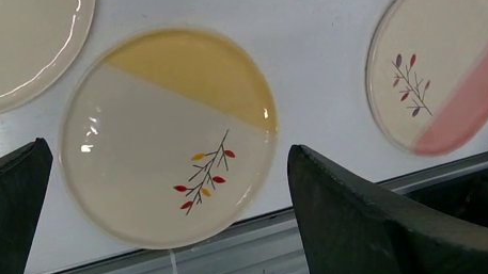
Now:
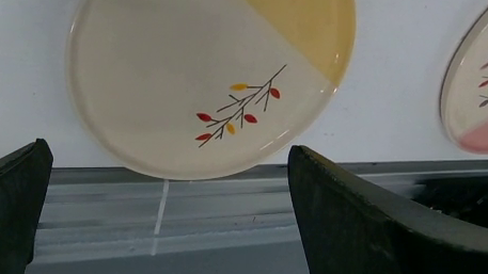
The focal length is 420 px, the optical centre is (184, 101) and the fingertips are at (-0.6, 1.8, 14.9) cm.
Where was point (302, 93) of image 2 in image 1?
[252, 147]
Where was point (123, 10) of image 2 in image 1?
[92, 125]
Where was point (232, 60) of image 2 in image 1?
[184, 137]
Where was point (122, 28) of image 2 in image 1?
[95, 138]
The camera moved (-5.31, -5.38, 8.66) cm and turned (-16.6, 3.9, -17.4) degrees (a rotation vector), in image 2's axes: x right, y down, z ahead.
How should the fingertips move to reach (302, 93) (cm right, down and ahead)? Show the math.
In image 1: (252, 147)
Lens distortion: small
Corrected for the turn = (252, 147) rotated by (16.6, -3.9, 17.4) degrees = (225, 40)
Parallax in x = 225 - 302 = -77 px
Pixels from centre = 225 - 184 = 41 px
Depth = (focal length * move right - pixels from centre * move ahead) / parallax = (420 * (-5.31) - 41 * 8.66) / (-77) = (-2230.2 - 355.06) / (-77) = -2585.26 / (-77) = 33.6 cm
Right of the camera = (x - centre x) * depth / focal length = (302 - 184) * 33.6 / 420 = 9.4 cm
Down from the camera = (y - centre y) * depth / focal length = (93 - 101) * 33.6 / 420 = -0.6 cm
From the fingertips = (right, down, depth) - fingertips = (9.4, -0.6, 33.6) - (-0.6, 1.8, 14.9) = (10.0, -2.4, 18.7) cm
Between the fingers? no
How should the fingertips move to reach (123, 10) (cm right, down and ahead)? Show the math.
In image 1: (92, 125)
Lens distortion: small
Corrected for the turn = (92, 125) rotated by (16.6, -3.9, 17.4) degrees = (74, -33)
Parallax in x = 74 - 123 = -49 px
Pixels from centre = 74 - 184 = -110 px
Depth = (focal length * move right - pixels from centre * move ahead) / parallax = (420 * (-5.31) - (-110) * 8.66) / (-49) = (-2230.2 - (-952.6)) / (-49) = -1277.6 / (-49) = 26.1 cm
Right of the camera = (x - centre x) * depth / focal length = (123 - 184) * 26.1 / 420 = -3.8 cm
Down from the camera = (y - centre y) * depth / focal length = (10 - 101) * 26.1 / 420 = -5.7 cm
From the fingertips = (right, down, depth) - fingertips = (-3.8, -5.7, 26.1) - (-0.6, 1.8, 14.9) = (-3.2, -7.5, 11.2) cm
Between the fingers? no
